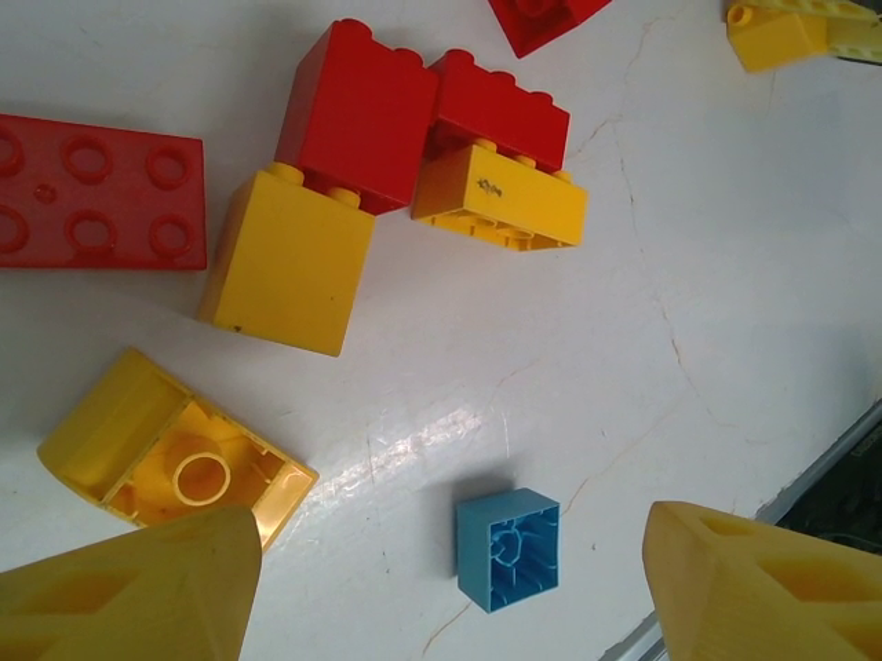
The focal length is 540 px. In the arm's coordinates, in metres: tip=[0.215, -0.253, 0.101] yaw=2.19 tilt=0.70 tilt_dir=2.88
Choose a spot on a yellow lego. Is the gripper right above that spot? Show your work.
Yellow lego: pixel (148, 450)
Where the gripper would land: (297, 438)
Offset right in the image: about -0.042 m
Offset up in the image: about 0.007 m (measured in the arm's xy plane; from this camera angle, the point appears below the landing spot)
Image right, in the arm's axes = (cos(yaw), sin(yaw)) = (cos(2.19), sin(2.19)) = (-0.580, 0.814)
Image up, in the arm's axes = (-sin(yaw), cos(yaw)) = (-0.814, -0.580)
Move = offset right * image right + offset up * image up = -0.042 * (-0.580, 0.814) + 0.007 * (-0.814, -0.580) = (0.019, -0.038) m
Goal = tip + move = (0.215, -0.253) + (0.019, -0.038) = (0.234, -0.291) m
Length of the move = sqrt(0.019^2 + (-0.038)^2) = 0.042 m
Lined up (within 0.02 m)? 0.042 >= 0.02, so no
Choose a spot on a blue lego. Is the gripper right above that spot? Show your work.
Blue lego: pixel (506, 530)
Where the gripper would land: (297, 438)
Offset right in the image: about 0.071 m
Offset up in the image: about -0.040 m
Image right, in the arm's axes = (cos(yaw), sin(yaw)) = (cos(2.19), sin(2.19)) = (-0.580, 0.814)
Image up, in the arm's axes = (-sin(yaw), cos(yaw)) = (-0.814, -0.580)
Move = offset right * image right + offset up * image up = 0.071 * (-0.580, 0.814) + (-0.040) * (-0.814, -0.580) = (-0.009, 0.081) m
Goal = tip + move = (0.215, -0.253) + (-0.009, 0.081) = (0.206, -0.172) m
Length of the move = sqrt((-0.009)^2 + 0.081^2) = 0.081 m
Lined up (within 0.02 m)? 0.081 >= 0.02, so no
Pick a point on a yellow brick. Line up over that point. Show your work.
Yellow brick: pixel (769, 40)
Where the gripper would land: (297, 438)
Offset right in the image: about 0.227 m
Offset up in the image: about 0.169 m
Image right, in the arm's axes = (cos(yaw), sin(yaw)) = (cos(2.19), sin(2.19)) = (-0.580, 0.814)
Image up, in the arm's axes = (-sin(yaw), cos(yaw)) = (-0.814, -0.580)
Move = offset right * image right + offset up * image up = 0.227 * (-0.580, 0.814) + 0.169 * (-0.814, -0.580) = (-0.269, 0.087) m
Goal = tip + move = (0.215, -0.253) + (-0.269, 0.087) = (-0.054, -0.166) m
Length of the move = sqrt((-0.269)^2 + 0.087^2) = 0.283 m
Already lined up (within 0.02 m)? 0.283 >= 0.02, so no
